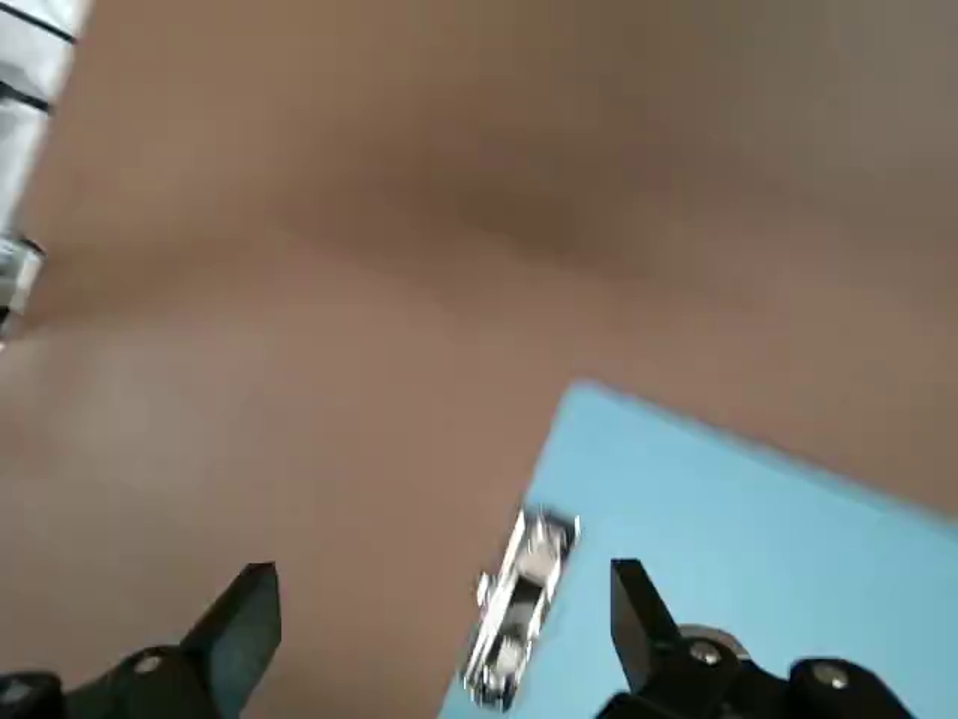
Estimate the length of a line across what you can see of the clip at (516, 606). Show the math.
Physical size ≈ 3.5 cm
Opposite edges: (478, 591), (546, 619)
Size in pixels = √((546 − 478)² + (619 − 591)²) = 74 px
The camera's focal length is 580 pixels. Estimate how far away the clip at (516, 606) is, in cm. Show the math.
Distance = focal length × physical size / size in pixels = 580 × 3.5 / 74 = 27.4 cm
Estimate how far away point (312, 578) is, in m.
0.309
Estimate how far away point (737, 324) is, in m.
0.261
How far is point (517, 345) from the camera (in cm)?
28.4
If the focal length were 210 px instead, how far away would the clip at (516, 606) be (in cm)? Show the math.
Distance = focal length × physical size / size in pixels = 210 × 3.5 / 74 = 9.9 cm
